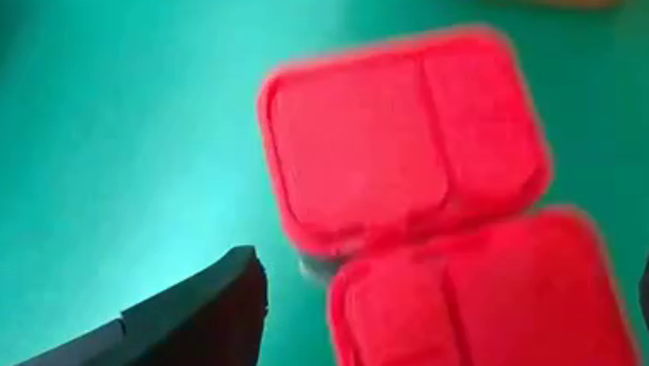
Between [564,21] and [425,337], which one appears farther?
[564,21]

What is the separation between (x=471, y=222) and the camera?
128 mm

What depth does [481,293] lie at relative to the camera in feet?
0.399

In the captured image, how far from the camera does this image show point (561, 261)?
12.3 centimetres

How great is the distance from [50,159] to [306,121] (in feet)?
0.416

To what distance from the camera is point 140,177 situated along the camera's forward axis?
0.215 meters

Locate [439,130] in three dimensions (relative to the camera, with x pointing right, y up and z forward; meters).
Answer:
(0.028, 0.013, 0.132)

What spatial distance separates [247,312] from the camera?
0.096m

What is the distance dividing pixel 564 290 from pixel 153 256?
0.473ft

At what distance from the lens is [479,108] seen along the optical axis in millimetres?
134

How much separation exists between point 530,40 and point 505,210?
0.435 feet

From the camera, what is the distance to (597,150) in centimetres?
21.8

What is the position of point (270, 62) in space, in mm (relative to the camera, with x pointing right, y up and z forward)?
(-21, 49, 228)

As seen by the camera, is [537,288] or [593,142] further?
[593,142]

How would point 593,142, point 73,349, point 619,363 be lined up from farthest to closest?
1. point 593,142
2. point 619,363
3. point 73,349

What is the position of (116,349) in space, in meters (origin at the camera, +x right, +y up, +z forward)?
(-0.024, -0.020, 0.069)

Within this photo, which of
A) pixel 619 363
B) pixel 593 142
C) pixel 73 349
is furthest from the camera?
pixel 593 142

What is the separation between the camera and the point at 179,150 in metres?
0.218

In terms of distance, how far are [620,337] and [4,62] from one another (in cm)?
23.3

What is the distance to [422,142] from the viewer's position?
13.2 centimetres

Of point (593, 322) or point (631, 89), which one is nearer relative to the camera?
point (593, 322)

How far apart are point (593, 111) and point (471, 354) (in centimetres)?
15.1

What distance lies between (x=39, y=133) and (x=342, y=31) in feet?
0.399
